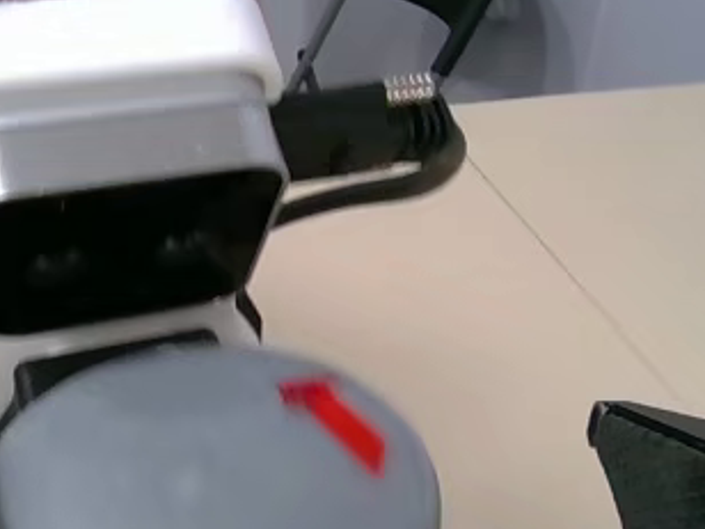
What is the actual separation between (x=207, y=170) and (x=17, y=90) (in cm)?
2.4

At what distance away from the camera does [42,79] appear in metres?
0.11

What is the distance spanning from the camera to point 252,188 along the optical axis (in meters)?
0.12

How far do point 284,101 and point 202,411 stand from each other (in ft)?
0.18

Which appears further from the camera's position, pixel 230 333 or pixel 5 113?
pixel 230 333

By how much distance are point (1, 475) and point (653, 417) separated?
0.07 metres

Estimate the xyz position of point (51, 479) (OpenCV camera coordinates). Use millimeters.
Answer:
(-31, 22, 90)

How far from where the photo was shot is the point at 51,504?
86 mm

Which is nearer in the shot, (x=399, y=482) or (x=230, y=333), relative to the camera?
(x=399, y=482)

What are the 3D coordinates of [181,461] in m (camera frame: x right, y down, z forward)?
(-0.018, 0.020, 0.091)

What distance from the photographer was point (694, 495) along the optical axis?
3.40 inches

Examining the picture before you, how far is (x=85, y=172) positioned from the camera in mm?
106

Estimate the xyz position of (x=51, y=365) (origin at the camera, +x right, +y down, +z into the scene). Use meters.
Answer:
(-0.046, 0.015, 0.133)

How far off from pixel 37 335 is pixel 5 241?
0.081 feet

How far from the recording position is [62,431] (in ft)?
0.32

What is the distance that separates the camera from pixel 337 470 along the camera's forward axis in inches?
3.55

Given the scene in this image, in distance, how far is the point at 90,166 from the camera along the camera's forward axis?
0.11 m

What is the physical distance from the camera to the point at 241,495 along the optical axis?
87 millimetres

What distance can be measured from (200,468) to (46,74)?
0.167 ft

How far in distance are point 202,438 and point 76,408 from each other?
0.02 m
